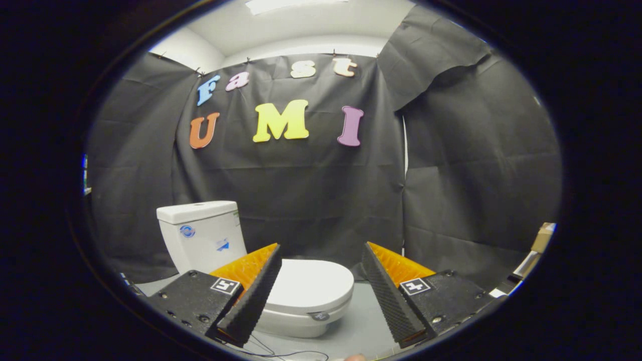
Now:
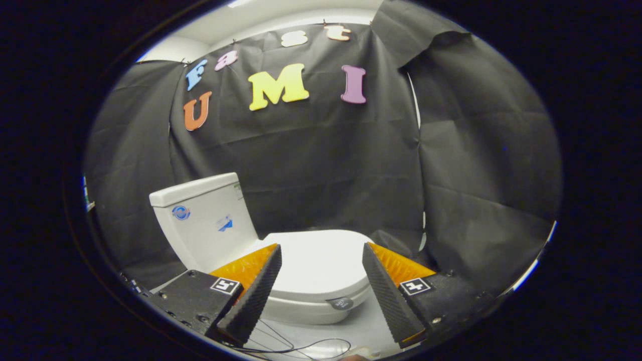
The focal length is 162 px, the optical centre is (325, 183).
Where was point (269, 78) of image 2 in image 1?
[274, 111]
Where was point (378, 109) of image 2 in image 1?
[370, 153]
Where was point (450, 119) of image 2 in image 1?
[435, 165]
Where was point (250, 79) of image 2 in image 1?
[256, 109]
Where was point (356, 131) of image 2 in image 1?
[347, 172]
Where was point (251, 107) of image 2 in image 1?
[254, 138]
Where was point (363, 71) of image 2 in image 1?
[361, 113]
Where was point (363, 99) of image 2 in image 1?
[357, 142]
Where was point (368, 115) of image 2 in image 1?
[360, 158]
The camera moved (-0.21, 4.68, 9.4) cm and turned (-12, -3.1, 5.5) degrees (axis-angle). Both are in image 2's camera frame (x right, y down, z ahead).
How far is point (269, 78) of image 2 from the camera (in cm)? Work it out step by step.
Same point in image 1: (274, 111)
Lens distortion: too large to triangulate
Depth by eye ≈ 78.2 cm
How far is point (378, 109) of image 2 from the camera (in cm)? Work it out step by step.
Same point in image 1: (370, 153)
Lens distortion: too large to triangulate
Depth by eye ≈ 83.4 cm
